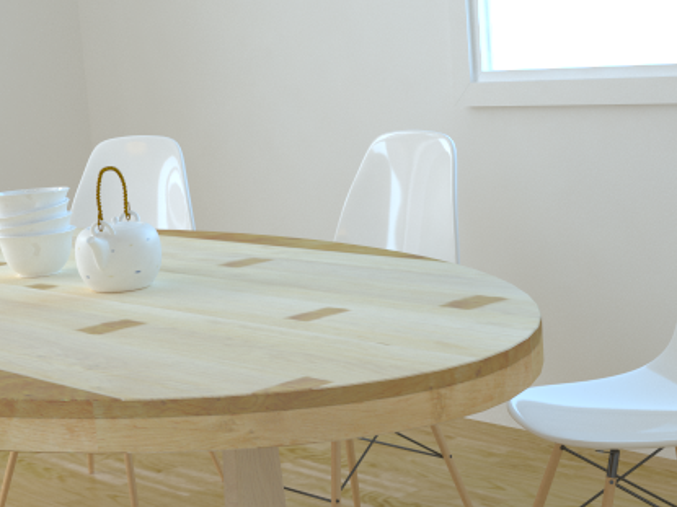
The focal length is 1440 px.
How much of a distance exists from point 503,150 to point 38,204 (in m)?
1.62

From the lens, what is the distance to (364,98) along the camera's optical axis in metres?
4.26

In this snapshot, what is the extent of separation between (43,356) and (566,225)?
6.78 feet

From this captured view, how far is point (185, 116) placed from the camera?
4.92 m

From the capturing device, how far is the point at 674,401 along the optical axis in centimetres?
252

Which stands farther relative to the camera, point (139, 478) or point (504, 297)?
point (139, 478)

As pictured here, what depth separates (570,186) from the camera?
3.75 metres

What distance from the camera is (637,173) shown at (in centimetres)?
359

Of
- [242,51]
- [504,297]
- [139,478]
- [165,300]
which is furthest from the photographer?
[242,51]

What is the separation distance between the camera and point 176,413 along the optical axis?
170cm

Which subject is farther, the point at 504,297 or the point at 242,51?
the point at 242,51

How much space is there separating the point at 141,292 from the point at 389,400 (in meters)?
0.81

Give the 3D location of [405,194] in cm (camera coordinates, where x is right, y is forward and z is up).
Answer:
(15, 322, 13)

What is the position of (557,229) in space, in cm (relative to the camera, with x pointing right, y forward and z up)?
(57, 380, 6)

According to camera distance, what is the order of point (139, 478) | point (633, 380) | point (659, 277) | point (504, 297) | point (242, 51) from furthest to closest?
point (242, 51) > point (139, 478) > point (659, 277) > point (633, 380) > point (504, 297)

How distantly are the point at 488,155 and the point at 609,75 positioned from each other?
484 mm

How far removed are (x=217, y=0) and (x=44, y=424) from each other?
10.2 feet

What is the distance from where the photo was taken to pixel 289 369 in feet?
5.89

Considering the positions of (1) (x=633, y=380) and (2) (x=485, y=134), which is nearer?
(1) (x=633, y=380)

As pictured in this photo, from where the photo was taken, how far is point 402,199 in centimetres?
322

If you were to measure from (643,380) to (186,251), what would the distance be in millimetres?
911

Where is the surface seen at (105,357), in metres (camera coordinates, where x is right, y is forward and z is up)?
(-0.31, 1.94, -0.14)

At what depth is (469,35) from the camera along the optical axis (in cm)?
386
